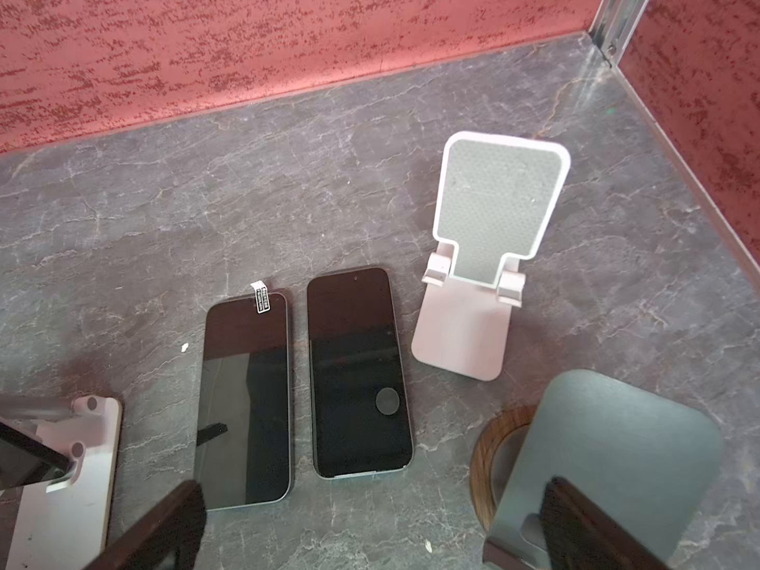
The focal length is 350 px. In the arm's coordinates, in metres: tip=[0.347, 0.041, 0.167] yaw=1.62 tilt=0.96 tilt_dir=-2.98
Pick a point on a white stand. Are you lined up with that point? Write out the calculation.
White stand: pixel (60, 527)
Spot straight below the gripper: (399, 499)
Error right in the image ≈ -0.233 m
Error up in the image ≈ -0.017 m
Image right, in the arm's axes = (cos(yaw), sin(yaw)) = (cos(1.62), sin(1.62)) = (-0.049, 0.999)
Image up, in the arm's axes = (-sin(yaw), cos(yaw)) = (-0.999, -0.049)
Move = error right * image right + error up * image up = -0.233 * (-0.049, 0.999) + (-0.017) * (-0.999, -0.049) = (0.028, -0.232) m
Goal = tip + move = (0.347, 0.041) + (0.028, -0.232) = (0.375, -0.191) m
Distance to move = sqrt(0.028^2 + (-0.232)^2) = 0.234 m
Lined up (within 0.02 m)? 0.234 >= 0.02, so no
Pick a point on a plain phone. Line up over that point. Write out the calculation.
Plain phone: pixel (361, 424)
Spot straight below the gripper: (399, 499)
Error right in the image ≈ -0.025 m
Error up in the image ≈ 0.043 m
Image right, in the arm's axes = (cos(yaw), sin(yaw)) = (cos(1.62), sin(1.62)) = (-0.049, 0.999)
Image up, in the arm's axes = (-sin(yaw), cos(yaw)) = (-0.999, -0.049)
Move = error right * image right + error up * image up = -0.025 * (-0.049, 0.999) + 0.043 * (-0.999, -0.049) = (-0.042, -0.027) m
Goal = tip + move = (0.347, 0.041) + (-0.042, -0.027) = (0.305, 0.014) m
Distance to move = sqrt((-0.042)^2 + (-0.027)^2) = 0.050 m
Lined up already (within 0.02 m)? 0.050 >= 0.02, so no
